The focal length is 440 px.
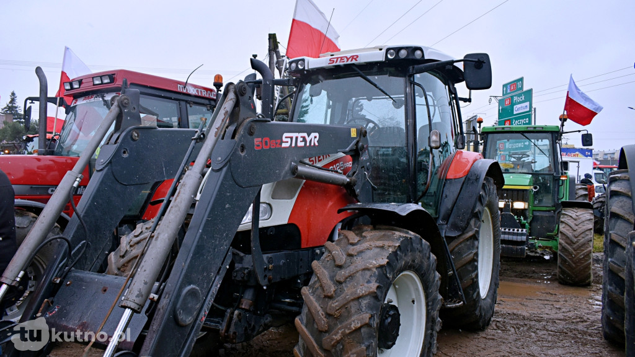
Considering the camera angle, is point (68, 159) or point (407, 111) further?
point (68, 159)

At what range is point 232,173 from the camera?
93.4 inches

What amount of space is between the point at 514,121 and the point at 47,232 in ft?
61.8

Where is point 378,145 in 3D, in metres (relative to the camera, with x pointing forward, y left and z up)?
(3.72, -0.51, 0.28)

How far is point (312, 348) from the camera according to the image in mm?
2422

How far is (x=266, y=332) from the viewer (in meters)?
4.39

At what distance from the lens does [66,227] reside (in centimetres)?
287

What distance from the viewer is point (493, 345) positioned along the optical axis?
4.22 m

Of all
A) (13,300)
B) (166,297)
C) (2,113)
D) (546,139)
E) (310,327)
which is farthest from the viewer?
(2,113)

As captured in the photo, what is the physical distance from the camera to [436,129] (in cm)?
409

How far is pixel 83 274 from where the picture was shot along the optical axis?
105 inches

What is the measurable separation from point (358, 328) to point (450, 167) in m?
2.32

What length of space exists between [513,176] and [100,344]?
7702mm

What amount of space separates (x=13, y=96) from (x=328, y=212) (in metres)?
44.9

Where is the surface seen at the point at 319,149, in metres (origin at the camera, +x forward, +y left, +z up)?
(3.02, -0.01, 0.20)

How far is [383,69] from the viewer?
12.3ft

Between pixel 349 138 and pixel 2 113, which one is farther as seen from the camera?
pixel 2 113

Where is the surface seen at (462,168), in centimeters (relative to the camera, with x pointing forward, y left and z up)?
(423, -139, 10)

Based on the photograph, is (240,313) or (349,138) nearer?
(240,313)

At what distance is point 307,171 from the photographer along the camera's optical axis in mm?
2877

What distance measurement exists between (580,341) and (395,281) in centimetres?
270

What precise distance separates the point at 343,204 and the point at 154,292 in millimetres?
1578

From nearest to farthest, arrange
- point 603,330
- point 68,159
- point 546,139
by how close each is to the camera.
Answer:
point 603,330 < point 68,159 < point 546,139
